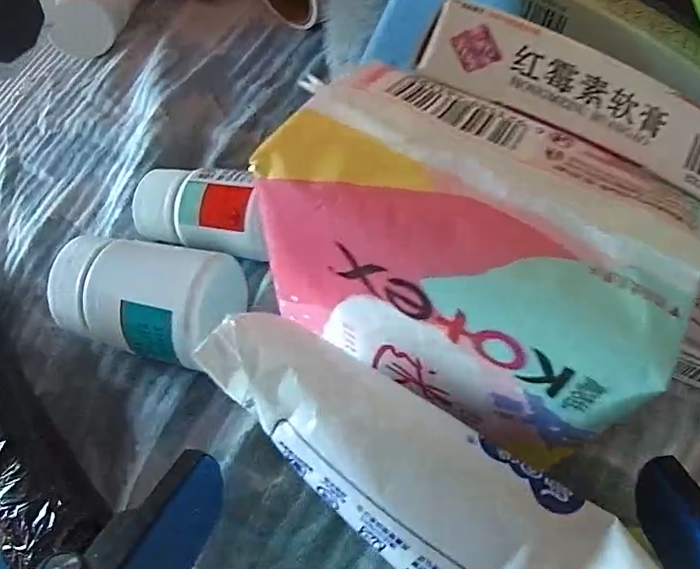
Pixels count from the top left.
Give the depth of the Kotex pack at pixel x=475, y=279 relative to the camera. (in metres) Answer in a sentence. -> In this image, the depth of the Kotex pack at pixel x=475, y=279 is roughly 0.071 m.
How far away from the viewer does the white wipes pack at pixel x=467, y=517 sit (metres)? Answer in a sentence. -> Looking through the camera, the white wipes pack at pixel x=467, y=517 is about 0.070 m away.
